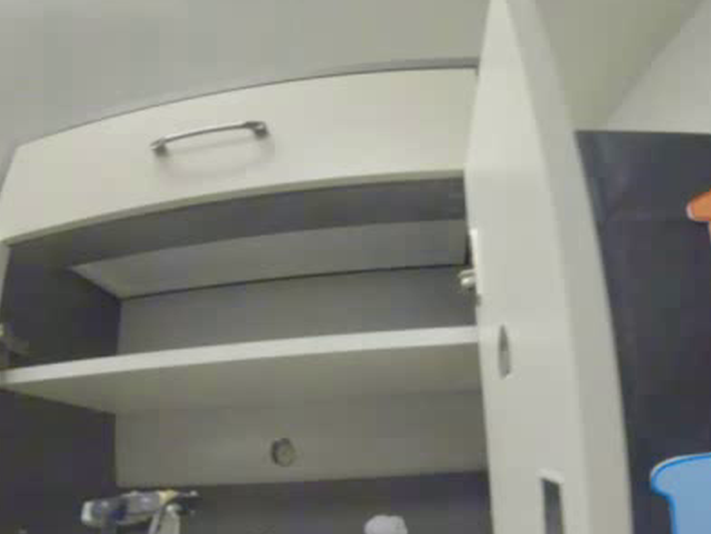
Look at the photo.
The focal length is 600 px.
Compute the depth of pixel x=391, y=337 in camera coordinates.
18.6 in from the camera.
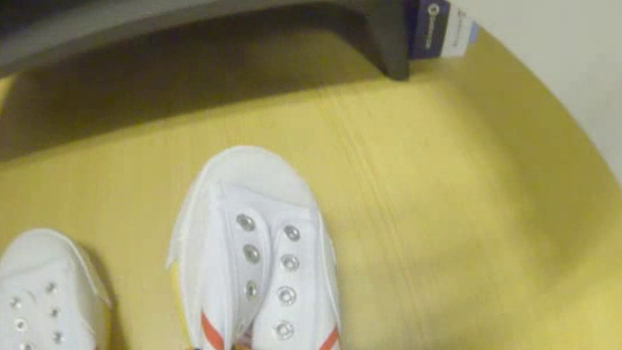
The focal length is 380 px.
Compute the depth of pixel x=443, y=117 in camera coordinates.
12.7 in from the camera.
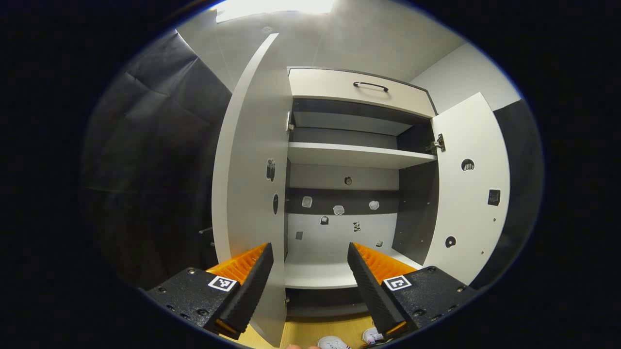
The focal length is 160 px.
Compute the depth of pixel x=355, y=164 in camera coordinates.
20.7 in from the camera.
